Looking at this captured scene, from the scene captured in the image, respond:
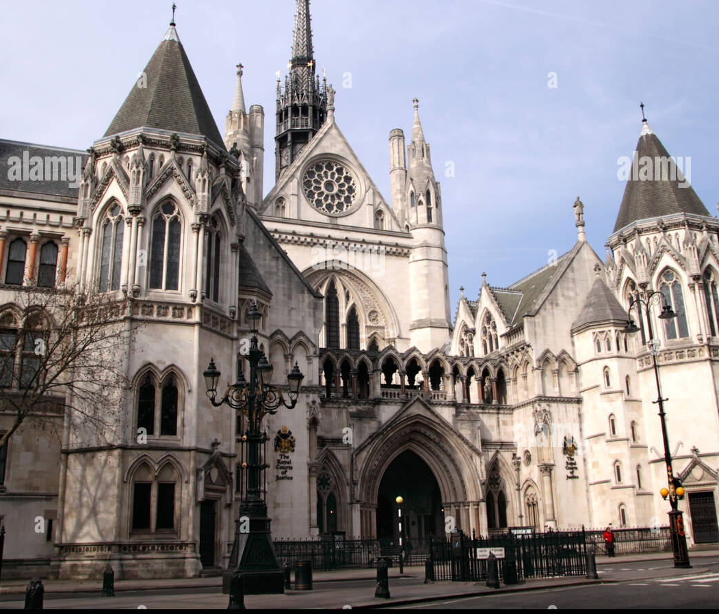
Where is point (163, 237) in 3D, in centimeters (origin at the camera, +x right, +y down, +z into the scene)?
(-672, -238, 2649)

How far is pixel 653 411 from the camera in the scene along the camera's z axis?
36.6 meters

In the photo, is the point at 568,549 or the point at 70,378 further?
the point at 70,378

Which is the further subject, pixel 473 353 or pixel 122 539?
pixel 473 353

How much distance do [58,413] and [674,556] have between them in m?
20.0

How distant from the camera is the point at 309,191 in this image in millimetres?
47636

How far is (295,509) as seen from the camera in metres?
31.0

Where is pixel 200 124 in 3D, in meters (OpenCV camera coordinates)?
(-5.84, -6.70, 28.30)

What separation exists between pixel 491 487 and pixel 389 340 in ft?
34.4

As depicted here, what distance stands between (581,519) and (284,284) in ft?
59.6

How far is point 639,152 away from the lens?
41.5 metres

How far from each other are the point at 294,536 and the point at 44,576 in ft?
30.9

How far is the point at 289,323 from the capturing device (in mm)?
33700

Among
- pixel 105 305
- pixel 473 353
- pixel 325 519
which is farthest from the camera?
pixel 473 353

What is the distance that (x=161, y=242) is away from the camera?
26442 mm

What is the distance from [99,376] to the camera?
24.6 m

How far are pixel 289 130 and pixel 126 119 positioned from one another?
39027 millimetres

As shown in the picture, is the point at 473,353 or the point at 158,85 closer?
the point at 158,85

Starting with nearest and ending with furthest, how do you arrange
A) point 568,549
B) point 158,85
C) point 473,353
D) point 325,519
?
point 568,549, point 158,85, point 325,519, point 473,353

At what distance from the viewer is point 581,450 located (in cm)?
3819

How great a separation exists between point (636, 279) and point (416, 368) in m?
11.7

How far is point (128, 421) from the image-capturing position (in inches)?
956

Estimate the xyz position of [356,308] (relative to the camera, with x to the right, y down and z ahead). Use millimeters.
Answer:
(-206, 55, 45763)
